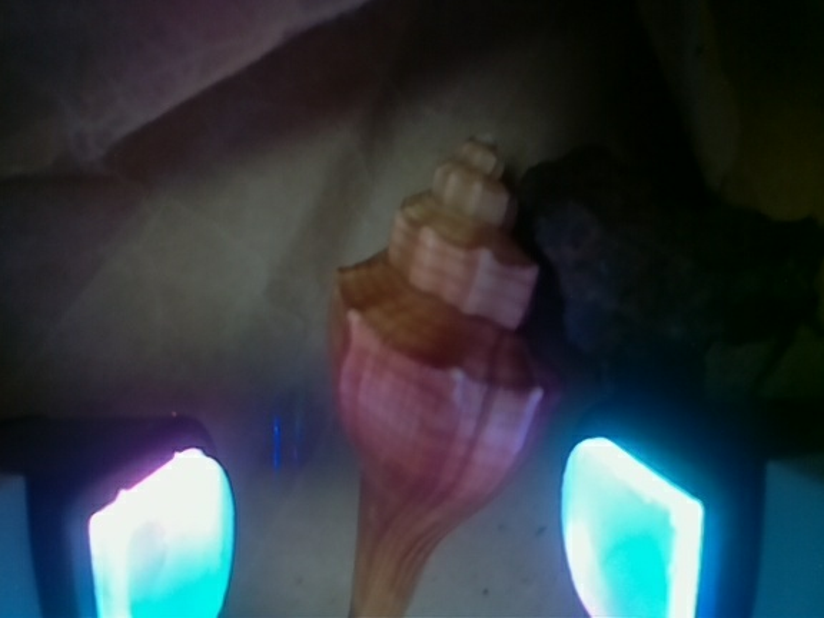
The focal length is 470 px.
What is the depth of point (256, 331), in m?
0.08
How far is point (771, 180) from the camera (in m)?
0.07
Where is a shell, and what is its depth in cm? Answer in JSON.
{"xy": [437, 388], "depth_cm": 5.7}
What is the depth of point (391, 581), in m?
0.08
